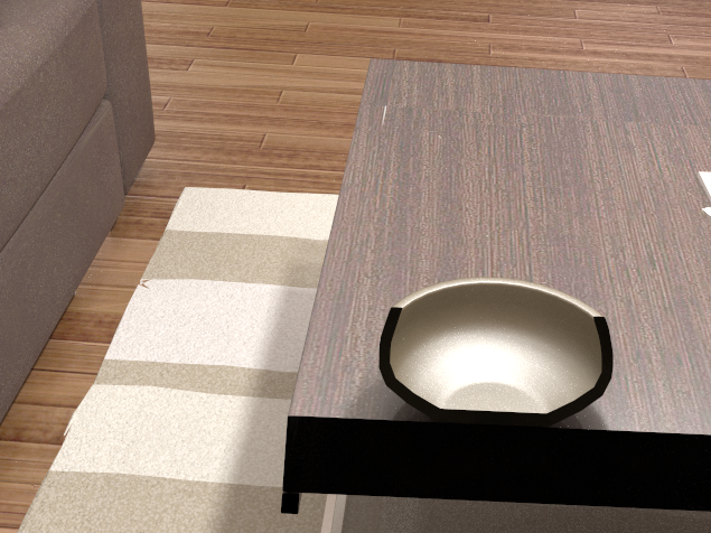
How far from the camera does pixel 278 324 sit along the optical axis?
1.87m

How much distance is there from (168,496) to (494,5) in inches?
90.5

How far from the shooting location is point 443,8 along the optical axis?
328 cm

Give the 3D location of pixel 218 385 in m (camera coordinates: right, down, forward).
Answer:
(-0.24, 0.21, 1.73)

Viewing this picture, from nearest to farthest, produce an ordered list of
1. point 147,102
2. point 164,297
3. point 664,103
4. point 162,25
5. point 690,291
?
point 690,291
point 664,103
point 164,297
point 147,102
point 162,25

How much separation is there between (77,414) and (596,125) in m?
0.96

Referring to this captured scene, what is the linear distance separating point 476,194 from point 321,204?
1065 millimetres

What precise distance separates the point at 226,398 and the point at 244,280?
0.34 m

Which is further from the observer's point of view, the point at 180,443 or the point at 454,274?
the point at 180,443

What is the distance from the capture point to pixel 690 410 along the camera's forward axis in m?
0.88

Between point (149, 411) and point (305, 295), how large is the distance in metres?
0.41

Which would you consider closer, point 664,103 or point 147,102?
point 664,103

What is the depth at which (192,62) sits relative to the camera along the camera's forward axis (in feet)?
9.43

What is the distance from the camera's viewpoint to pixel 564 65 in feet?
9.54

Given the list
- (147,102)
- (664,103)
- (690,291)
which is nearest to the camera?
(690,291)

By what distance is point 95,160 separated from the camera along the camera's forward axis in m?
1.91

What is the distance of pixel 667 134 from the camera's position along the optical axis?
1325 millimetres

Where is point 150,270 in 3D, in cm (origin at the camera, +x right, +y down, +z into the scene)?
(-41, 1, 202)

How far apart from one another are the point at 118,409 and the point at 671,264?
3.25 ft

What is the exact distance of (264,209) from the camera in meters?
2.20

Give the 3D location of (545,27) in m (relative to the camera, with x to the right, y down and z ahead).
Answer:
(0.61, -0.77, 3.16)

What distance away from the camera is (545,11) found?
10.7 ft

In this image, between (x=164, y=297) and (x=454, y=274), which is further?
(x=164, y=297)
